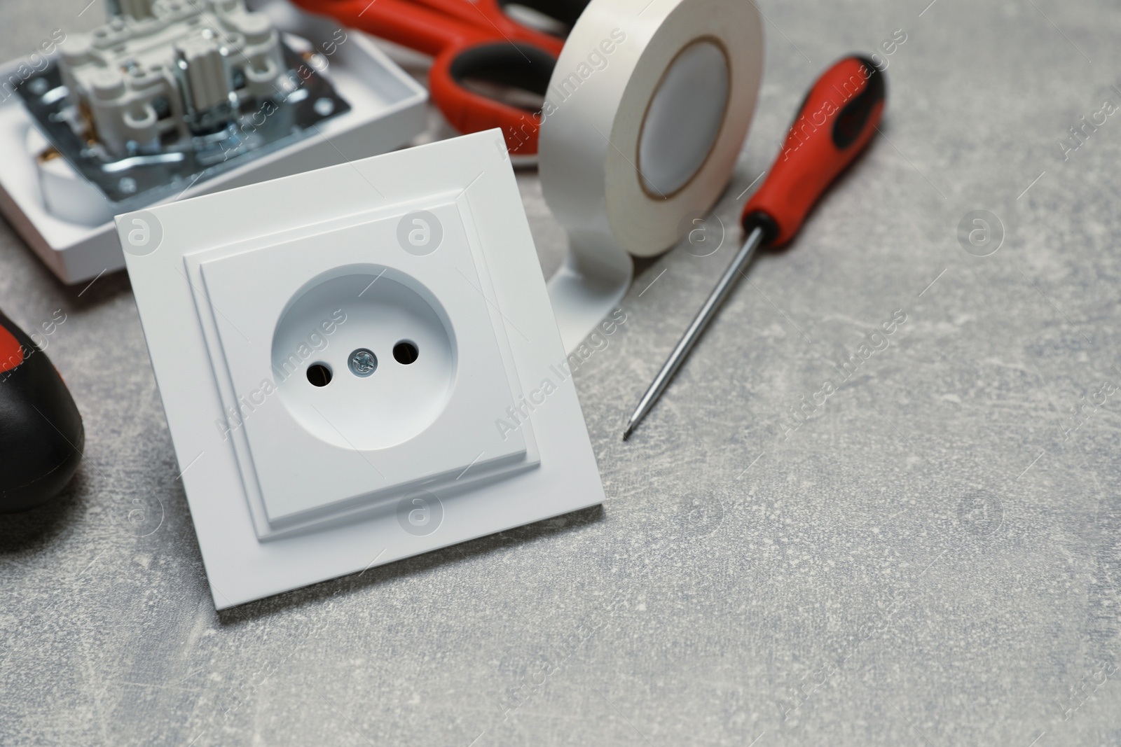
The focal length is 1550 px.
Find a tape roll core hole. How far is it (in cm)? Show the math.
Position in the image: (684, 117)
Endpoints: (654, 196), (713, 40)
Apparent size = sqrt((713 - 654)^2 + (196 - 40)^2) = 167 px
Real size ≈ 3.8 cm
Distance from the camera = focal length * real size / apparent size = 1550 * 3.8 / 167 = 35.3 cm
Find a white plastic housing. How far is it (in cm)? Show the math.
Position in the image: (369, 419)
Endpoints: (134, 291), (588, 439)
Apparent size = sqrt((588 - 134)^2 + (439 - 291)^2) = 478 px
Real size ≈ 9.6 cm
Distance from the camera = focal length * real size / apparent size = 1550 * 9.6 / 478 = 31.1 cm
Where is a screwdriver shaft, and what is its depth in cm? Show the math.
Position in the image: (695, 327)
Endpoints: (623, 439), (760, 229)
Apparent size = sqrt((760 - 623)^2 + (439 - 229)^2) = 251 px
Real size ≈ 5.8 cm
Distance from the camera = focal length * real size / apparent size = 1550 * 5.8 / 251 = 35.8 cm
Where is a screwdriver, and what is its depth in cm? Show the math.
Position in the image: (792, 186)
Endpoints: (623, 438), (872, 65)
Apparent size = sqrt((872 - 623)^2 + (438 - 65)^2) = 448 px
Real size ≈ 10.9 cm
Distance from the camera = focal length * real size / apparent size = 1550 * 10.9 / 448 = 37.7 cm
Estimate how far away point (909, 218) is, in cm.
38.9
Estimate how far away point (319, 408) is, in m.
0.312
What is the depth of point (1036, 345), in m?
0.358
